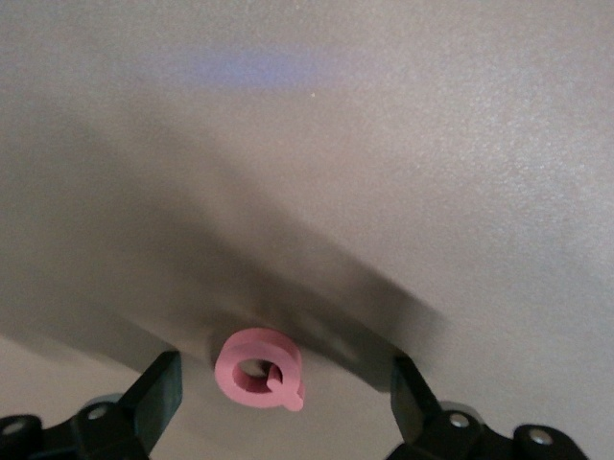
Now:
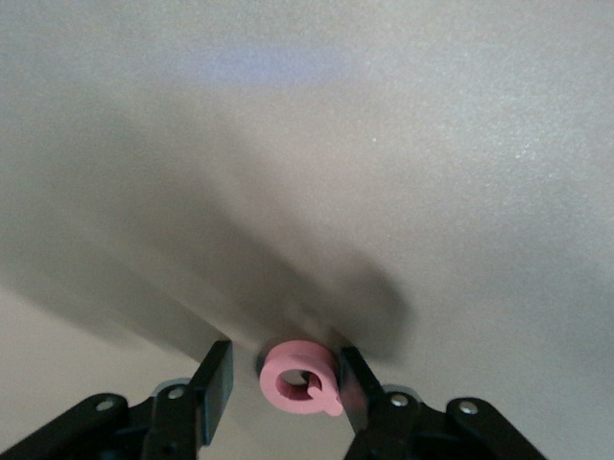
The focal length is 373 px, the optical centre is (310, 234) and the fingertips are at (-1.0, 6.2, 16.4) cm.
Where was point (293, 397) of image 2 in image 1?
[251, 389]
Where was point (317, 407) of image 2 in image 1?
[275, 401]
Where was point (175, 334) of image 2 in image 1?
[114, 347]
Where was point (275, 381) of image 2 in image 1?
[232, 372]
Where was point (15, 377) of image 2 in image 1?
out of view
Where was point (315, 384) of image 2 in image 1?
[275, 376]
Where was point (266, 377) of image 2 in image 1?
[221, 366]
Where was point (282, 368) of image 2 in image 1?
[240, 357]
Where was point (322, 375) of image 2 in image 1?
[284, 366]
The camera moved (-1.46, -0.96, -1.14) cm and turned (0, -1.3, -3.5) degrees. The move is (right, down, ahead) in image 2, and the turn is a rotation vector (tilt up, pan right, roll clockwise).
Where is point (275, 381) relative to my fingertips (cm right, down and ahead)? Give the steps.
Match in image 1: (232, 372)
Lens distortion: small
Corrected for the turn = (232, 372) rotated by (0, 1.3, 3.5) degrees = (233, 367)
Parallax in x = 233 - 275 = -42 px
Pixels from centre = 233 - 310 = -77 px
Depth = (focal length * move right - pixels from centre * move ahead) / parallax = (373 * (-1.46) - (-77) * (-1.14)) / (-42) = (-544.58 - 87.78) / (-42) = -632.36 / (-42) = 15.1 cm
Right of the camera = (x - centre x) * depth / focal length = (275 - 310) * 15.1 / 373 = -1.4 cm
Down from the camera = (y - centre y) * depth / focal length = (381 - 234) * 15.1 / 373 = 6.0 cm
Offset = (right, down, depth) - fingertips = (-1.4, 6.0, 15.1) - (-1.0, 6.2, 16.4) = (-0.4, -0.2, -1.3) cm
Would the fingertips close on that exact spot? yes
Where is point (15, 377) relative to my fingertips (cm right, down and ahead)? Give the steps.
Match in image 1: out of view, so can't triangulate
Depth by eye: about 17.2 cm
Right of the camera = (x - centre x) * depth / focal length = (15 - 310) * 17.2 / 373 = -13.6 cm
Down from the camera = (y - centre y) * depth / focal length = (377 - 234) * 17.2 / 373 = 6.6 cm
Offset = (right, down, depth) - fingertips = (-13.6, 6.6, 17.2) - (-1.0, 6.2, 16.4) = (-12.6, 0.4, 0.8) cm
Would the fingertips close on that exact spot? no
